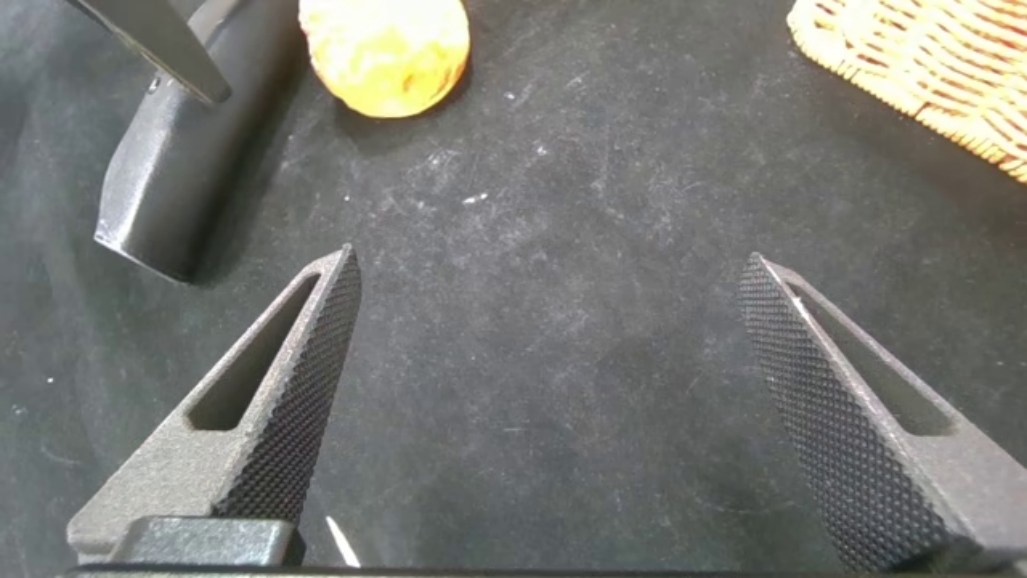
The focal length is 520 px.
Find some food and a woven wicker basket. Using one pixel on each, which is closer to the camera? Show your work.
Food: at (390, 45), depth ≈ 22.3 cm
Woven wicker basket: at (933, 53), depth ≈ 17.7 cm
Depths: 17.7 < 22.3
Answer: woven wicker basket
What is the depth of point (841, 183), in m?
0.20
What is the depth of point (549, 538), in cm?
17.9
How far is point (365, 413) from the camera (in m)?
0.21
